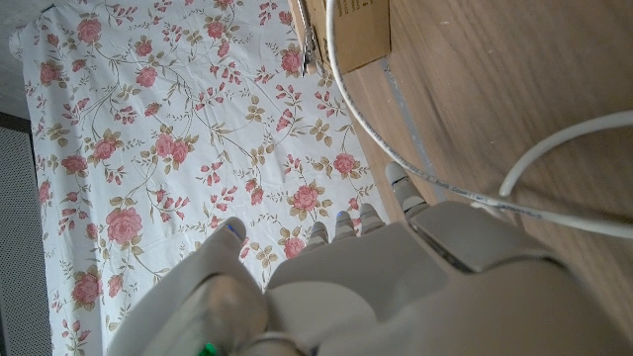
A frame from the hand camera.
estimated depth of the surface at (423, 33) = 172 millimeters
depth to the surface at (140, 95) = 604 millimeters
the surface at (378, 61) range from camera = 269 millimeters
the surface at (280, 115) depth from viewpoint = 548 millimeters
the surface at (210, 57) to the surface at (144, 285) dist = 547 millimeters
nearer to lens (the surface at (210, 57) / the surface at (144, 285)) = The surface at (144, 285)
